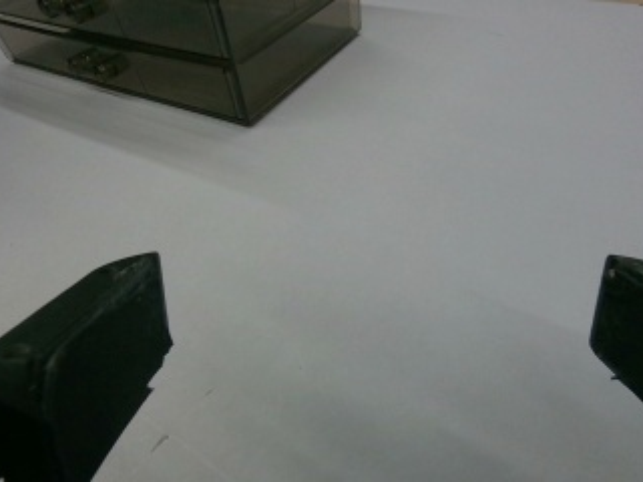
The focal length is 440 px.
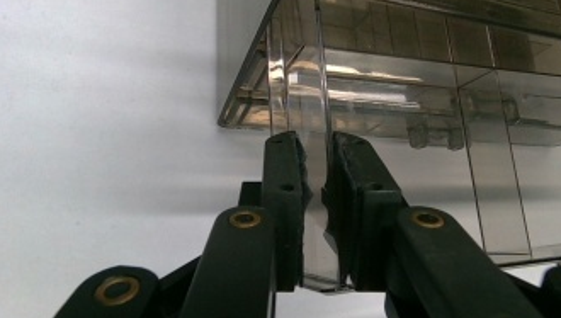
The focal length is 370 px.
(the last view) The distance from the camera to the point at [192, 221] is 16.7 cm.
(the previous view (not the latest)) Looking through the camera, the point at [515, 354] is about 13.6 cm away.
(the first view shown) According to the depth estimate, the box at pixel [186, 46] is 22.4 cm from the camera.
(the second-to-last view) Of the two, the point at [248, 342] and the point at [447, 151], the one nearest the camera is the point at [248, 342].
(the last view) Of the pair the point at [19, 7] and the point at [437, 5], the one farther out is the point at [19, 7].
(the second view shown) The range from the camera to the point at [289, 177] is 8.4 cm.
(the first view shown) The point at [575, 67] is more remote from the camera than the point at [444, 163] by 4.5 cm.
